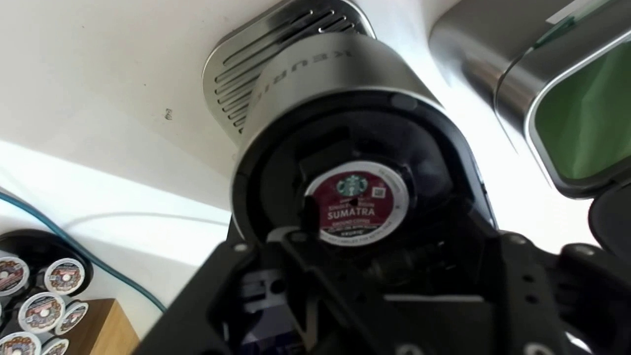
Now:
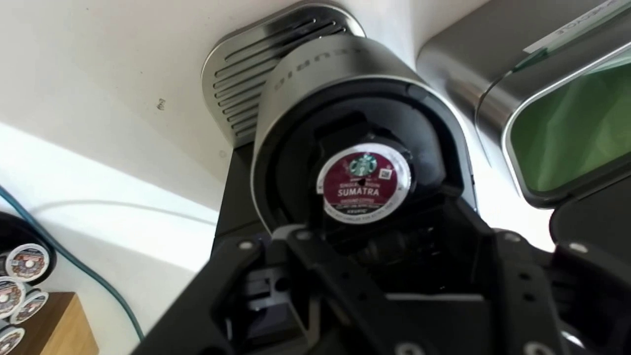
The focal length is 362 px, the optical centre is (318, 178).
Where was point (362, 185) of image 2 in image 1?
[354, 205]
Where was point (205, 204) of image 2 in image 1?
[225, 208]
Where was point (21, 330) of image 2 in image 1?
[66, 341]
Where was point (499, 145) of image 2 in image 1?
[522, 132]
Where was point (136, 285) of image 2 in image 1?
[170, 289]
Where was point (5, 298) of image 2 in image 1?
[46, 312]
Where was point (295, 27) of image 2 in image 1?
[291, 21]
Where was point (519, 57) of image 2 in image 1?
[542, 30]
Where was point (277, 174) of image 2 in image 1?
[261, 201]
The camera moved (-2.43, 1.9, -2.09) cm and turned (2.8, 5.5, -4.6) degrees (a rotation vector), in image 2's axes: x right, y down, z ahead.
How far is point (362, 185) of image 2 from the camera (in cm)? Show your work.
In image 1: (354, 205)
Lens distortion: small
With the camera's turn undone = (354, 205) rotated by (-2.8, -5.5, 4.6) degrees = (316, 224)
Disparity in x = 316 - 362 = -46 px
Pixels from centre = 316 - 318 = -2 px
Depth = (focal length * move right - pixels from centre * move ahead) / disparity = (362 * (-2.43) - (-2) * (-2.09)) / (-46) = (-879.66 - 4.18) / (-46) = -883.84 / (-46) = 19.2 cm
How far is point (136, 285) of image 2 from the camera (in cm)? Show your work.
In image 1: (170, 289)
Lens distortion: small
With the camera's turn undone = (170, 289) rotated by (-2.8, -5.5, 4.6) degrees = (115, 300)
Disparity in x = 115 - 136 = -21 px
Pixels from centre = 115 - 318 = -203 px
Depth = (focal length * move right - pixels from centre * move ahead) / disparity = (362 * (-2.43) - (-203) * (-2.09)) / (-21) = (-879.66 - 424.27) / (-21) = -1303.93 / (-21) = 62.1 cm
